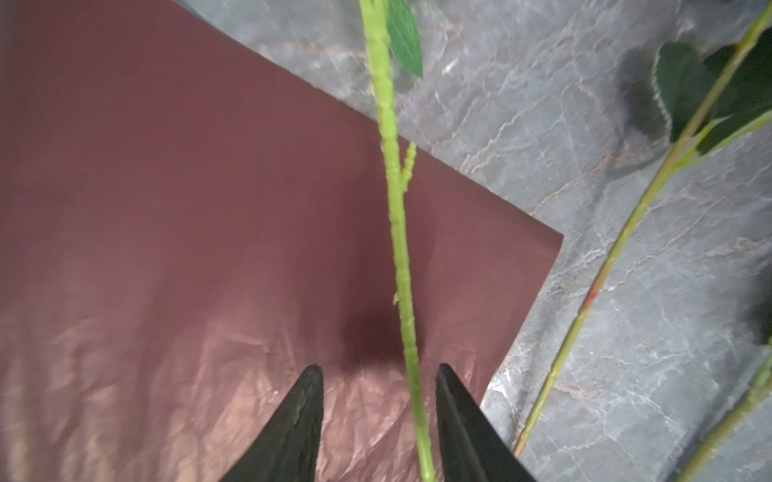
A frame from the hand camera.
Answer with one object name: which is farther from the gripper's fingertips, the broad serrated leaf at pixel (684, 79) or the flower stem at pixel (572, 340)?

The broad serrated leaf.

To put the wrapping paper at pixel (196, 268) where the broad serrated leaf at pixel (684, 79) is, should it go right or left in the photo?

Right.

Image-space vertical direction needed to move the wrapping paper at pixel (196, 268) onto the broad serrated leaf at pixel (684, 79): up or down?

Up.

